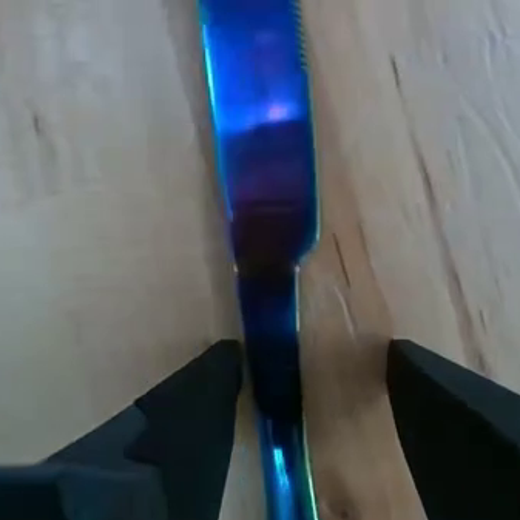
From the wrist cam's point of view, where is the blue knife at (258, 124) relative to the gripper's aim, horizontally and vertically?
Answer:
0.013 meters left / 0.050 meters up
